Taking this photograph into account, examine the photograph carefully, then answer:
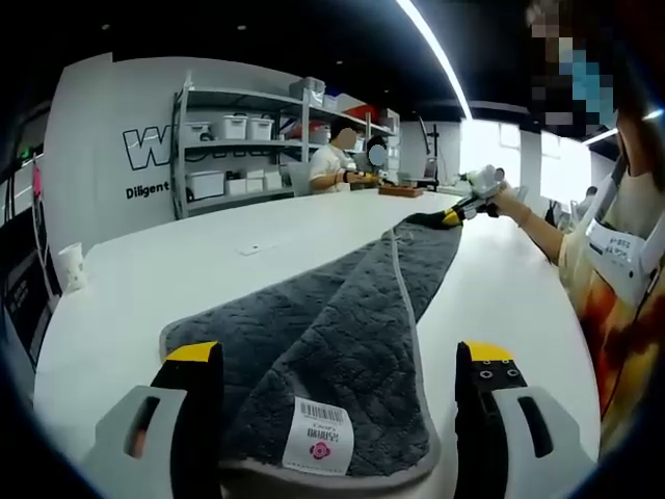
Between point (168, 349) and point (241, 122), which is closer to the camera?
point (168, 349)

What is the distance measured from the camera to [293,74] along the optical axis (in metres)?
2.68

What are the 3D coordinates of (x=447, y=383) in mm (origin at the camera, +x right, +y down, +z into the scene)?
(89, 107, 136)

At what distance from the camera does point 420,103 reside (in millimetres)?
4407

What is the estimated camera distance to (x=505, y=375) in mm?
62

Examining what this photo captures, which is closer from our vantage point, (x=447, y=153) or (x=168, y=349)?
(x=168, y=349)

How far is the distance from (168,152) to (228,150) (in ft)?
2.56

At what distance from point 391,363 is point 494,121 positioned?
6505mm

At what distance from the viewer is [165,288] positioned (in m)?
0.26

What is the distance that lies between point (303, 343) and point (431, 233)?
44.5 centimetres

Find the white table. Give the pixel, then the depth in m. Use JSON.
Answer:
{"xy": [208, 260], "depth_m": 0.368}

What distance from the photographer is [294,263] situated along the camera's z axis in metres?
0.36

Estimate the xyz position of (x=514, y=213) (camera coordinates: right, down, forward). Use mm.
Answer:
(464, -93, 429)

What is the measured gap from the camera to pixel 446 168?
17.382ft

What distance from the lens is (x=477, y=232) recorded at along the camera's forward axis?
575 mm

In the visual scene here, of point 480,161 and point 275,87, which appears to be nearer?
point 275,87

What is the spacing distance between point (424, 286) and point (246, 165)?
2.91 m

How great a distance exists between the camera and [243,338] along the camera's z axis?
17.6 centimetres
